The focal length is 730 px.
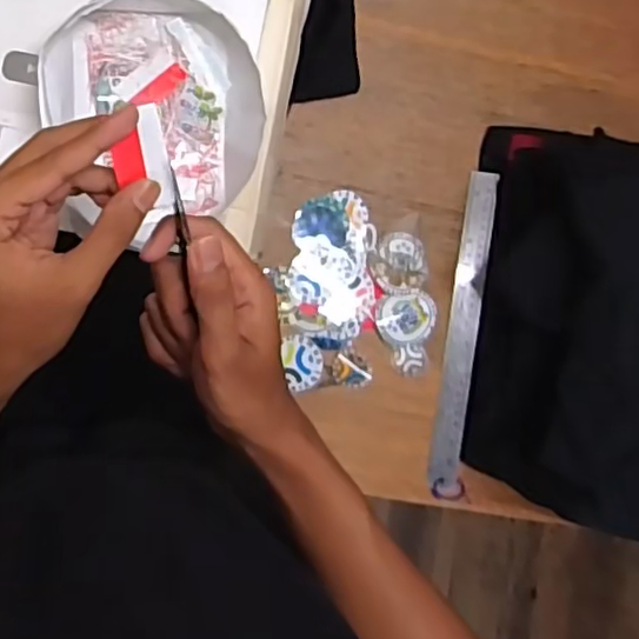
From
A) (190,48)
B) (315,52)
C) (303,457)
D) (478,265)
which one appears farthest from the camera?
(478,265)

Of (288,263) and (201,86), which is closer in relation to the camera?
(201,86)

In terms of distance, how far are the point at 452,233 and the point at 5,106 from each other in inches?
18.96

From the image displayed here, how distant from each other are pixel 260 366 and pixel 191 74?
27.0 centimetres

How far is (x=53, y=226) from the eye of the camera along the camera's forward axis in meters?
0.372

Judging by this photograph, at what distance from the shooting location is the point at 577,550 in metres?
1.797

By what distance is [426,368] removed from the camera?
2.636 ft

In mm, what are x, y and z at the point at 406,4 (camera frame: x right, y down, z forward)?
(94, -336, 758)

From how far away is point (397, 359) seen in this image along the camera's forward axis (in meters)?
0.791

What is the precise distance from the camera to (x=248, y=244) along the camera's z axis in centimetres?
58.3

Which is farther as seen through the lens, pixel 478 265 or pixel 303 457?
pixel 478 265

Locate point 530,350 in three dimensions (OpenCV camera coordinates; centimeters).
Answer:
(19.0, 2.3, 73.8)

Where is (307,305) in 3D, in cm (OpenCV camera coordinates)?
(-1.5, -1.7, 76.4)

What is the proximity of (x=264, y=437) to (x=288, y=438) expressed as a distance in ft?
0.061

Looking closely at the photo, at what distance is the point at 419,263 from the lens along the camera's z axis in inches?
30.77

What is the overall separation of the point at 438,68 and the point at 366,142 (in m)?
0.113

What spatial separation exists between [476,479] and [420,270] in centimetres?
22.2

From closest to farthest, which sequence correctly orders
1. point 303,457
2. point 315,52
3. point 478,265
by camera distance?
point 303,457 < point 315,52 < point 478,265

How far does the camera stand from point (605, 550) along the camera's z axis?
180.2cm

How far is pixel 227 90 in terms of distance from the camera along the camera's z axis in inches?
21.77

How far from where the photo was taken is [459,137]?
0.790 metres

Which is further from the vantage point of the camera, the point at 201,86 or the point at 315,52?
the point at 315,52

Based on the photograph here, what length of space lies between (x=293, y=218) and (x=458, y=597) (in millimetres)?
1225
